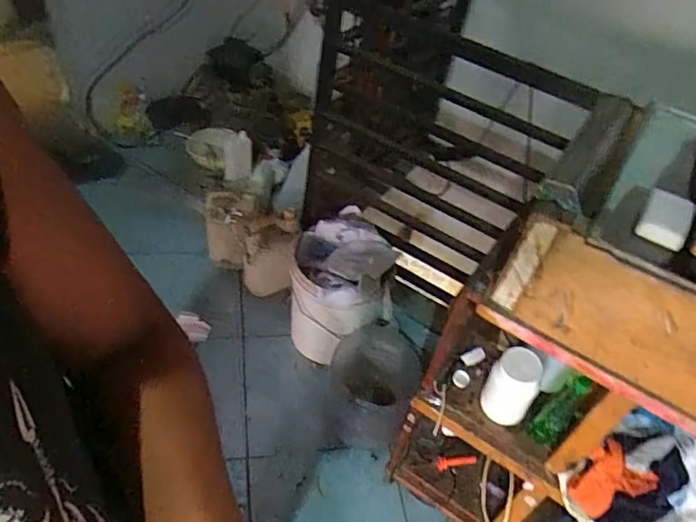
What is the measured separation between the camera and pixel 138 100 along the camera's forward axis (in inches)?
88.52

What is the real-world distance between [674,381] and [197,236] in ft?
5.374

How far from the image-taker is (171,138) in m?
2.164

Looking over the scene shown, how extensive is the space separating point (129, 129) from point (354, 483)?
166.4 centimetres

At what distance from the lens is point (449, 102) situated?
1.354 m

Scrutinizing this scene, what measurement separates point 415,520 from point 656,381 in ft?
2.675

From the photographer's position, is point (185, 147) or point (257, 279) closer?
point (257, 279)

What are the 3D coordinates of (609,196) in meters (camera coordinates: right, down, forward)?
(0.523, -0.128, 1.058)

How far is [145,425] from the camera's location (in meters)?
0.342

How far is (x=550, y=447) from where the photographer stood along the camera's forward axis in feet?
3.577

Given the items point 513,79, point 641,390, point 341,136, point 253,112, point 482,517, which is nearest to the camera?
point 641,390

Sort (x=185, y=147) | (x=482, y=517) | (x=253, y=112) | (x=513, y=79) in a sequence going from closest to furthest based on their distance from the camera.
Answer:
(x=513, y=79), (x=482, y=517), (x=185, y=147), (x=253, y=112)

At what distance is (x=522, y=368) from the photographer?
3.394 ft

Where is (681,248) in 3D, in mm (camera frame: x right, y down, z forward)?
(451, -18, 714)

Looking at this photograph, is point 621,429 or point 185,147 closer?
point 621,429

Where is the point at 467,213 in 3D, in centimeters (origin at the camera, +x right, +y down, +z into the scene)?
(33.1, -13.3, 146.3)

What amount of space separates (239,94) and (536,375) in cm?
195.1

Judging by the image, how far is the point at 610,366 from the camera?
0.820 meters

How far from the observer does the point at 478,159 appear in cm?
136.9

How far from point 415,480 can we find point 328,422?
0.969ft

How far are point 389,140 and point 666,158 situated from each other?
739 mm

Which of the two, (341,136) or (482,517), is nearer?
(482,517)

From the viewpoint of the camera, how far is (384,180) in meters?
1.636
